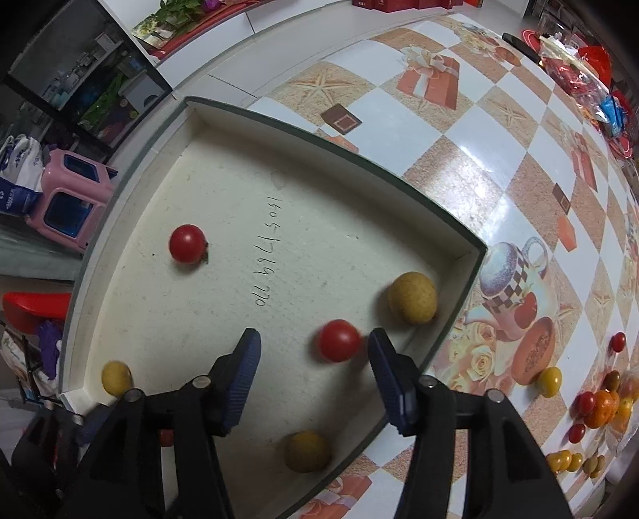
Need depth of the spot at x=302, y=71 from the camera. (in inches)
6.2 in
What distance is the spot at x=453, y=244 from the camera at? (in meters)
0.113 m
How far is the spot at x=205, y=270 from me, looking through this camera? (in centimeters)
14.0 cm
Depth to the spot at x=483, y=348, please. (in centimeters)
12.1 cm
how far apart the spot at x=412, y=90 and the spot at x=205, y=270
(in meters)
0.208 m
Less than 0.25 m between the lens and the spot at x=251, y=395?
yes
